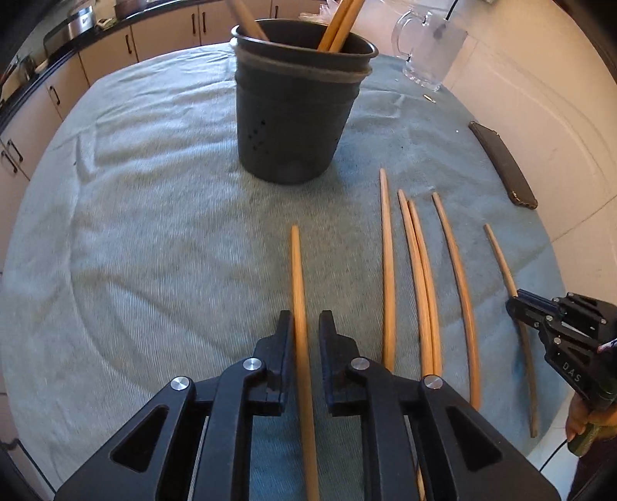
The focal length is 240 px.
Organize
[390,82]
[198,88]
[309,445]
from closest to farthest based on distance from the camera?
[309,445] → [198,88] → [390,82]

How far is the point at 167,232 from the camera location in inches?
5.35

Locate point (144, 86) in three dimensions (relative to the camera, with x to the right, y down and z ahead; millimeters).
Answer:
(-224, -235, 203)

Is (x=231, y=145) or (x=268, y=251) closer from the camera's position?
(x=268, y=251)

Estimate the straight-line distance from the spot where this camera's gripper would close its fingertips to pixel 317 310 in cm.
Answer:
0.8

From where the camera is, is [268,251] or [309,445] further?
[268,251]

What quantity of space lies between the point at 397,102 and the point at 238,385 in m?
0.337

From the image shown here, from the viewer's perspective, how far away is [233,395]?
2.45 inches

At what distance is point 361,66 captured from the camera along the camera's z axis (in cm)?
8.9

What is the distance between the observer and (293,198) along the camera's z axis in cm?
16.1

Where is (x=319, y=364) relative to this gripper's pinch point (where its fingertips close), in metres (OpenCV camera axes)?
(0.007, 0.025, -0.008)

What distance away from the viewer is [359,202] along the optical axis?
0.555ft

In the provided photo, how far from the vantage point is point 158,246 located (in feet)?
0.432

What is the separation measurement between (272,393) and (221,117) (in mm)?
223

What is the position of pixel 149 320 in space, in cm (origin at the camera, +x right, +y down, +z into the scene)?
(-9.2, 3.7, 11.4)

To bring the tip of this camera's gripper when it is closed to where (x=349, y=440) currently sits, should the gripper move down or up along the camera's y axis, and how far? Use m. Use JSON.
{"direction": "down", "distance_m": 0.071}

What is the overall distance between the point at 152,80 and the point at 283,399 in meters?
0.389

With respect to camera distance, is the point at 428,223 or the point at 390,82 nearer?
the point at 428,223

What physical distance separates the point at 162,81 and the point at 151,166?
0.186 meters

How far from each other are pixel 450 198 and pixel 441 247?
6.3cm

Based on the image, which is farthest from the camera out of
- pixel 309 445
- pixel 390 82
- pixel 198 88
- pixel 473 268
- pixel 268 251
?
pixel 390 82

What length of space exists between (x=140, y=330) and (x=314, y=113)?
0.515 feet

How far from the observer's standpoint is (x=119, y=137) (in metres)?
0.162

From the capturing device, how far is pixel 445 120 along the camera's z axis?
26.1cm

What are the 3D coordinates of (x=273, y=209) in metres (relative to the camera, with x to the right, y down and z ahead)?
(-0.022, -0.032, 0.155)

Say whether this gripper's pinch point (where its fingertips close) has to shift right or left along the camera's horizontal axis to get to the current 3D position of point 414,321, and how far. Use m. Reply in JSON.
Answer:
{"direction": "right", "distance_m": 0.070}

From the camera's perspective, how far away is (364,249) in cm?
15.4
